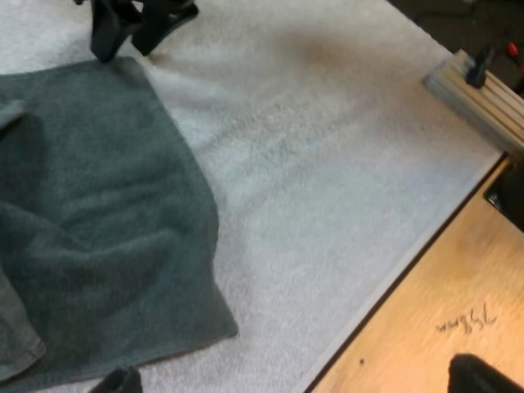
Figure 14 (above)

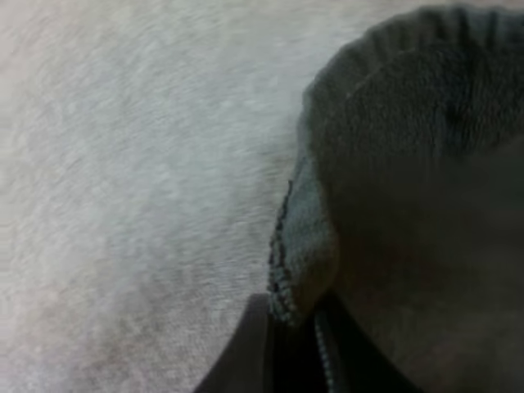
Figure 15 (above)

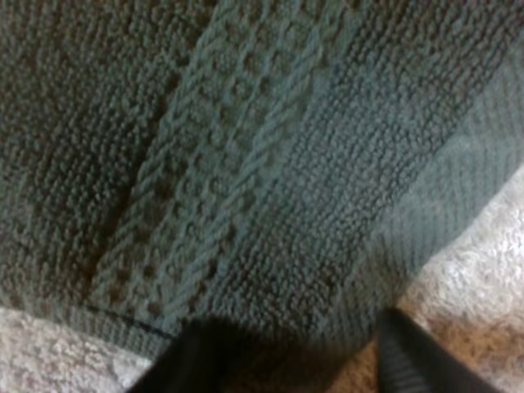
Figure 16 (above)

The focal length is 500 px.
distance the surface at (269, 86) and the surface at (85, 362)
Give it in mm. 75 millimetres.
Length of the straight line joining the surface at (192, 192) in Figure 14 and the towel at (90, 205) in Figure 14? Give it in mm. 79 millimetres.
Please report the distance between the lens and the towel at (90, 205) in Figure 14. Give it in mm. 382 millimetres.
